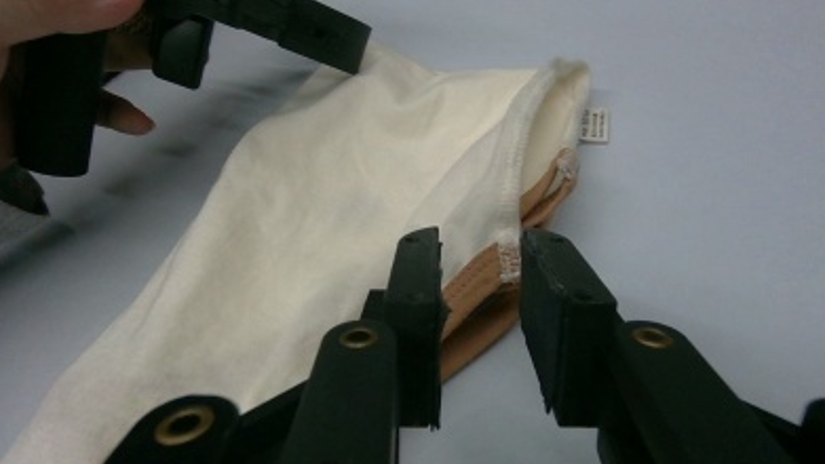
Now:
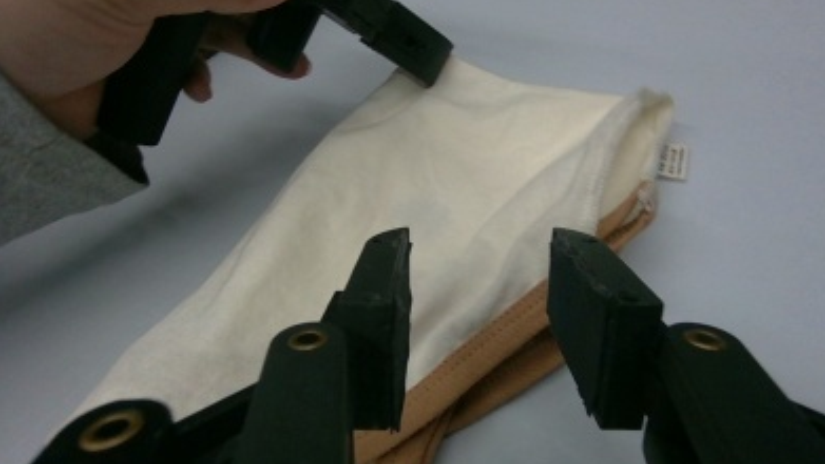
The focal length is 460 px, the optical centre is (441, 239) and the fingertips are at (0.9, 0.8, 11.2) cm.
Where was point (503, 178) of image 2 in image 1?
[433, 162]
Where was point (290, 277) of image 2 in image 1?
[223, 286]
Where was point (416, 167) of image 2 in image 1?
[345, 160]
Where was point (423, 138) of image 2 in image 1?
[349, 129]
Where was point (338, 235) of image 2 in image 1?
[271, 236]
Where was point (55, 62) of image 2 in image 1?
out of view
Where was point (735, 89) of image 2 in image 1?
[649, 50]
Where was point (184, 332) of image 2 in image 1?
[116, 357]
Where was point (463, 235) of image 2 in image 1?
[397, 222]
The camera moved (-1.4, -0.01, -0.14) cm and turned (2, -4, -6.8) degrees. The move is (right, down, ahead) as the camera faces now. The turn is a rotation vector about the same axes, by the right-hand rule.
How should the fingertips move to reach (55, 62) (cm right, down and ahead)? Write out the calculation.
Match in image 1: out of view, so can't triangulate
Depth by eye ~ 14.7 cm
Right of the camera ~ -12.5 cm
Down from the camera ~ -5.7 cm
Offset = (right, down, depth) - fingertips = (-12.5, -5.7, 14.7) - (0.9, 0.8, 11.2) = (-13.4, -6.5, 3.5) cm
Would the fingertips close on that exact spot? no
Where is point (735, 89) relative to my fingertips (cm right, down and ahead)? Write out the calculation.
Match in image 1: (649, 50)
Lens distortion: small
Without the rotation = (649, 50) rotated by (-2, 4, 6.8) degrees = (707, 90)
Shift in x = 707 - 735 = -28 px
Pixels from centre = 707 - 441 = 266 px
Depth = (focal length * move right - pixels from centre * move ahead) / shift = (460 * (-1.4) - 266 * (-0.14)) / (-28) = (-644 - (-37.24)) / (-28) = -606.76 / (-28) = 21.7 cm
Right of the camera ~ 14.1 cm
Down from the camera ~ -7.1 cm
Offset = (right, down, depth) - fingertips = (14.1, -7.1, 21.7) - (0.9, 0.8, 11.2) = (13.2, -7.9, 10.5) cm
Would the fingertips close on that exact spot? no
